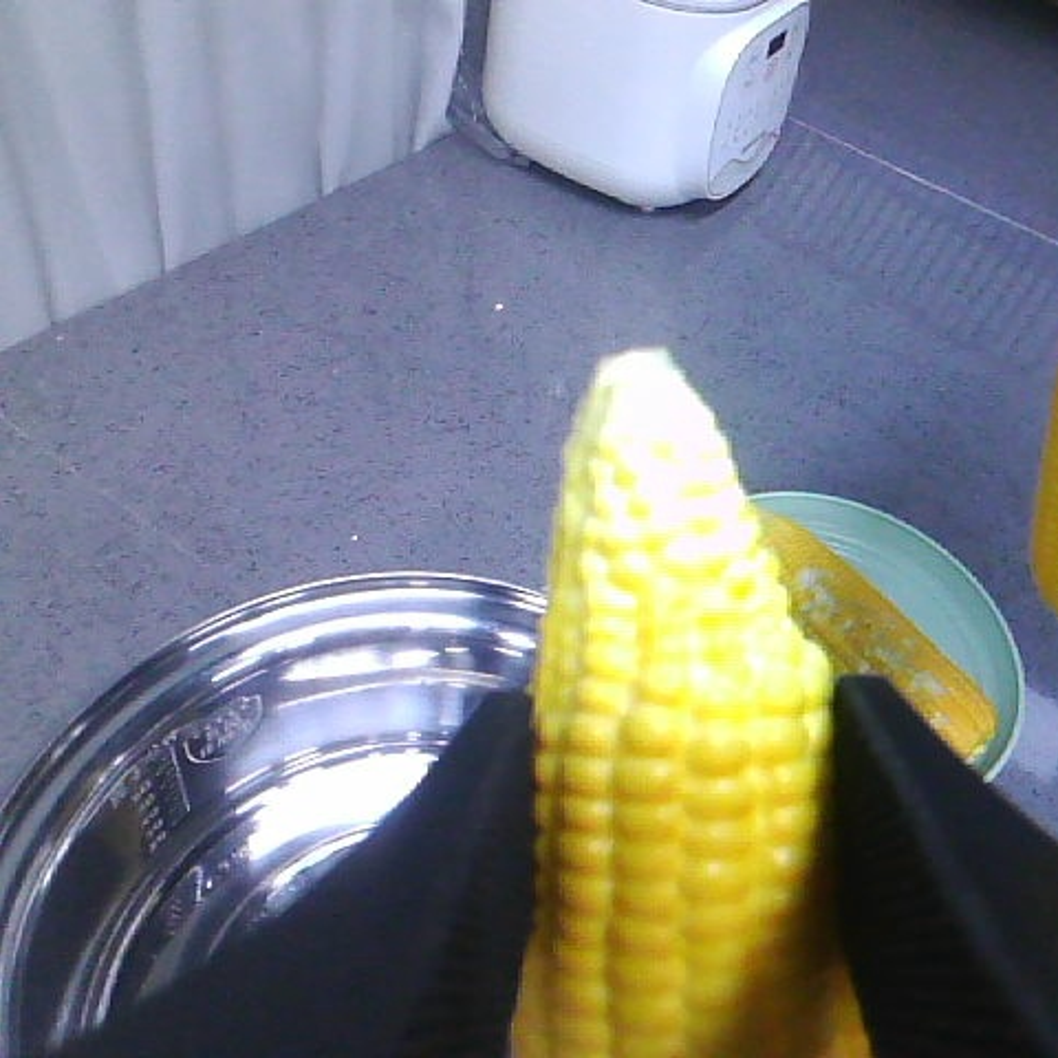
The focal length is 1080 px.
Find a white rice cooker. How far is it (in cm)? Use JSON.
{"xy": [640, 76], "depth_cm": 75.6}
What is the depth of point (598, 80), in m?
0.77
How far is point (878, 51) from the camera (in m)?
1.06
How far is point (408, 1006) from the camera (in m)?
0.06
